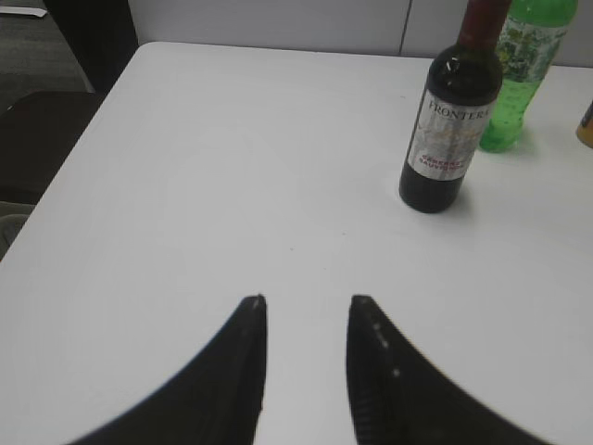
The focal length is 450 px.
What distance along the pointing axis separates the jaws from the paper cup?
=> This image doesn't seem to have a paper cup in it.
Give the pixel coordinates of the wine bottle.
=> [451, 121]
